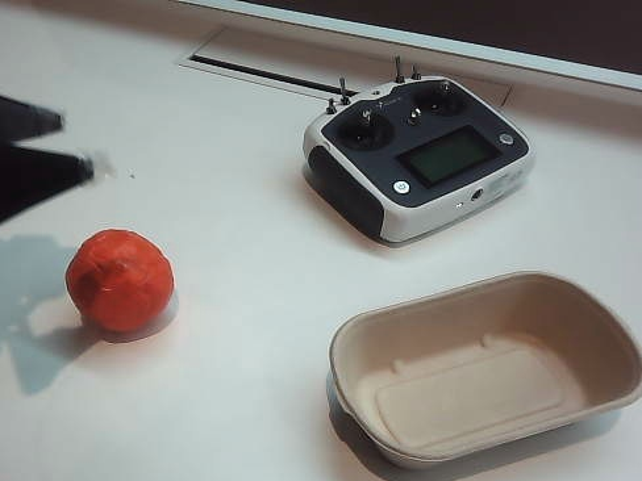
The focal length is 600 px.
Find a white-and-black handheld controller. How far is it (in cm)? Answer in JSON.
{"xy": [407, 154], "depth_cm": 51.2}
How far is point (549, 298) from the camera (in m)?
0.42
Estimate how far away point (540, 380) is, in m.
0.41
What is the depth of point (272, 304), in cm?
47.4
